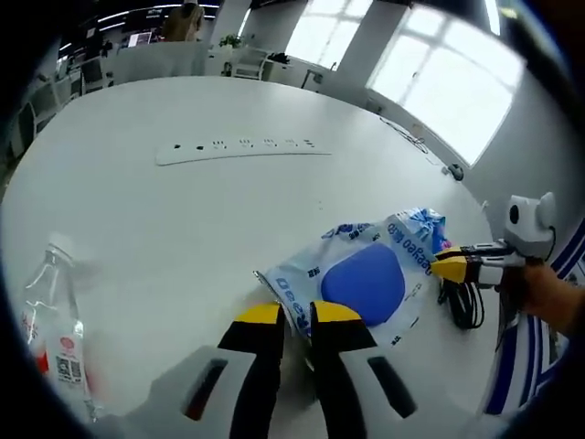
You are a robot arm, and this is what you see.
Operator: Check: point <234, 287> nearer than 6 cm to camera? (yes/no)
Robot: No
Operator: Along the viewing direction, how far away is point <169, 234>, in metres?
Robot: 0.137 m
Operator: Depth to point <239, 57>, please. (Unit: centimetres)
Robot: 201.1 cm
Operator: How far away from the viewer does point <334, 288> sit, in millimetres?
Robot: 148 mm
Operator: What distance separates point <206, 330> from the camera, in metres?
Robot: 0.103 m
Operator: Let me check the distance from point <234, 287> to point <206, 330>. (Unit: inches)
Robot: 1.6 in
